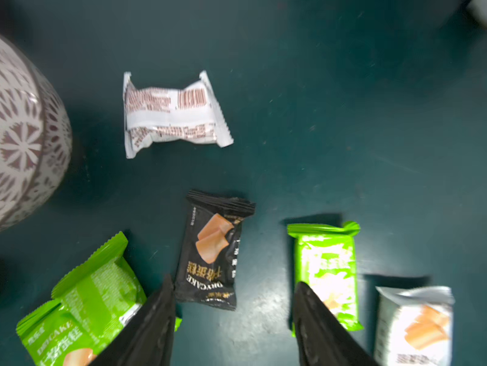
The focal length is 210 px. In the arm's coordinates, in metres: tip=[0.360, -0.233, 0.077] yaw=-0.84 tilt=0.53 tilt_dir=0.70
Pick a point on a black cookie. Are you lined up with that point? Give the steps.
Black cookie: pixel (213, 250)
Where the gripper would land: (234, 254)
Gap right in the picture ≈ -0.015 m
Gap up in the picture ≈ 0.004 m
Picture right, in the arm's axes = (cos(yaw), sin(yaw)) = (cos(-0.84), sin(-0.84)) = (0.667, -0.745)
Picture up, in the arm's axes = (-sin(yaw), cos(yaw)) = (0.745, 0.667)
Move = gap right × picture right + gap up × picture up = -0.015 × (0.667, -0.745) + 0.004 × (0.745, 0.667) = (-0.007, 0.014) m
New position = tip + move = (0.360, -0.233) + (-0.007, 0.014) = (0.353, -0.219) m
Distance to move = √((-0.007)² + 0.014²) = 0.016 m
Lined up (within 0.02 m)? 0.016 < 0.02, so yes
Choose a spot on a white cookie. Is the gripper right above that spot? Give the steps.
White cookie: pixel (170, 113)
Where the gripper would land: (234, 254)
Gap right in the picture ≈ -0.045 m
Gap up in the picture ≈ 0.095 m
Picture right, in the arm's axes = (cos(yaw), sin(yaw)) = (cos(-0.84), sin(-0.84)) = (0.667, -0.745)
Picture up, in the arm's axes = (-sin(yaw), cos(yaw)) = (0.745, 0.667)
Move = gap right × picture right + gap up × picture up = -0.045 × (0.667, -0.745) + 0.095 × (0.745, 0.667) = (0.041, 0.097) m
New position = tip + move = (0.360, -0.233) + (0.041, 0.097) = (0.401, -0.136) m
Distance to move = √(0.041² + 0.097²) = 0.105 m
Lined up (within 0.02 m)? 0.105 ≥ 0.02, so no
